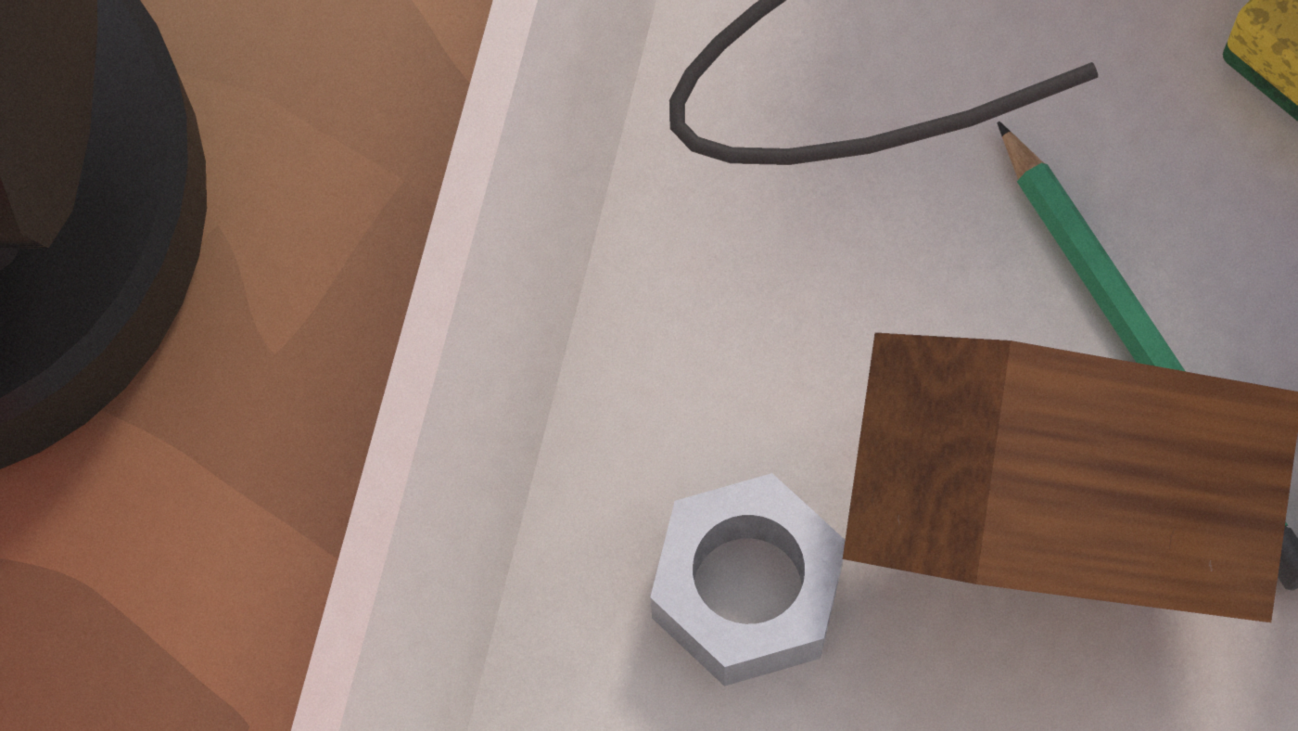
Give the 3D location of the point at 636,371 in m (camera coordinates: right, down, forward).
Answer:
(-0.003, 0.001, 0.688)

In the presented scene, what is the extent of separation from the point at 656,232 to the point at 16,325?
5.80 inches

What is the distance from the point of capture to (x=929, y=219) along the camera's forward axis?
69.8 centimetres

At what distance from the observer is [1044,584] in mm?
598

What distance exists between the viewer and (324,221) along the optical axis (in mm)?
704

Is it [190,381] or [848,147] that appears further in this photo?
[190,381]

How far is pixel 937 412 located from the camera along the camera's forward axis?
61.1 centimetres

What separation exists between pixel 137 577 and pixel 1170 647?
0.23 m

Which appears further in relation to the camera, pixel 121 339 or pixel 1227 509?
pixel 121 339

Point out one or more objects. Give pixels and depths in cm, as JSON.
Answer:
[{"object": "nut", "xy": [744, 519], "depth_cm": 66.0}]

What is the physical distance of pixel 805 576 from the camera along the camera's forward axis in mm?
652

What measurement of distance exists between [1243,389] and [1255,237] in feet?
0.28

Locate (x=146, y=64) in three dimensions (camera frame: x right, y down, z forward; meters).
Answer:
(-0.113, -0.068, 0.679)

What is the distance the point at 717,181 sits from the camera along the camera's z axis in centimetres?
70.2

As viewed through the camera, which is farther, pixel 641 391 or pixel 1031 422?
pixel 641 391

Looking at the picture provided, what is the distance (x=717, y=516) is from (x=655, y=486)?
2.8cm

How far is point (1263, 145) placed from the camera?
702 millimetres

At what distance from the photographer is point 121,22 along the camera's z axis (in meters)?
0.68
